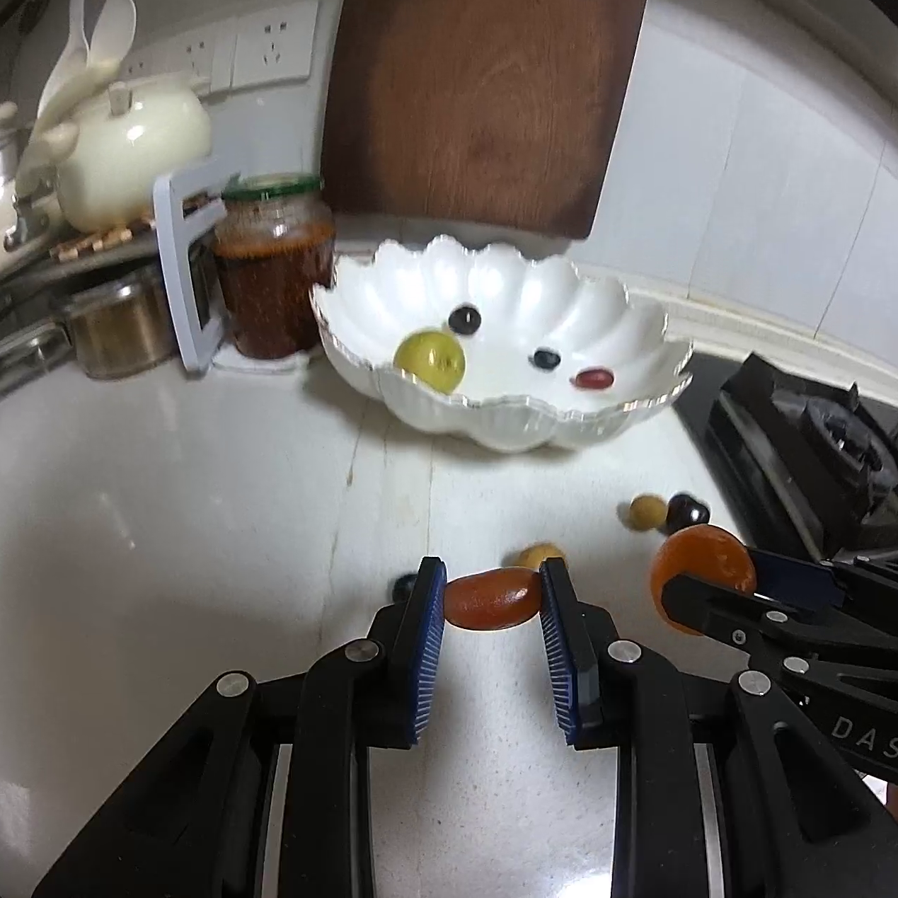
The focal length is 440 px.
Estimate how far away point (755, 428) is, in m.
0.324
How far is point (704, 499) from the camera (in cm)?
28.2
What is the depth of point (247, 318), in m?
0.289
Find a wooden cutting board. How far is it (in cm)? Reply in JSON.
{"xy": [475, 100], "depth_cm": 28.8}
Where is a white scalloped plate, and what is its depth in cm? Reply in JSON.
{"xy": [510, 404], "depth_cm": 20.5}
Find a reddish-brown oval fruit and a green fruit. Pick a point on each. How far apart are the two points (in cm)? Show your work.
Reddish-brown oval fruit: at (498, 599), depth ≈ 11.3 cm
Green fruit: at (432, 356), depth ≈ 27.1 cm
Gap across the image ≈ 11.0 cm
Depth gap = 27.1 − 11.3 = 15.8 cm
Total distance = √(gap across the image² + depth gap²) = √(11.0² + 15.8²) = 19.3 cm
